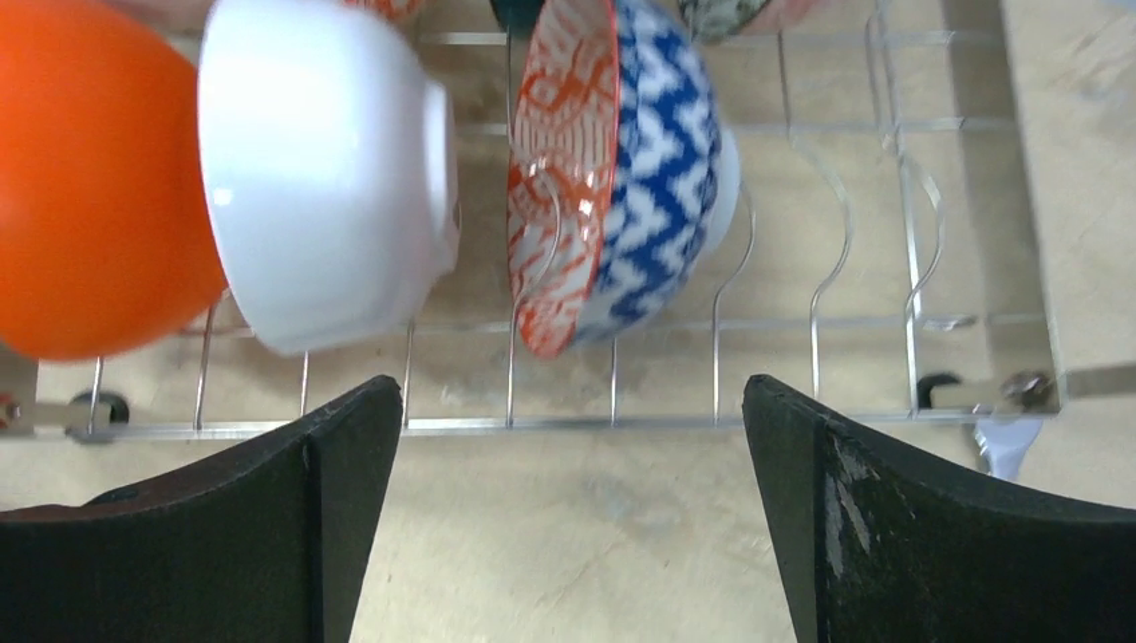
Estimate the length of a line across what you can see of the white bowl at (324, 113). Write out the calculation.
True size ≈ 6.2 cm
Edges: (204, 179), (456, 168)
Apparent size = √((456 − 204)² + (179 − 168)²) = 252 px
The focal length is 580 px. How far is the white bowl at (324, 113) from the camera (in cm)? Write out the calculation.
Depth = focal length × true size ÷ apparent size = 580 × 6.2 ÷ 252 = 14.3 cm
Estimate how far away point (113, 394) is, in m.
0.26
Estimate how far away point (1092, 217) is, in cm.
28.6
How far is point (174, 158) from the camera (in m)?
0.17
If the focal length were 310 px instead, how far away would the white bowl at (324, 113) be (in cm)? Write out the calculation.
Depth = focal length × true size ÷ apparent size = 310 × 6.2 ÷ 252 = 7.6 cm
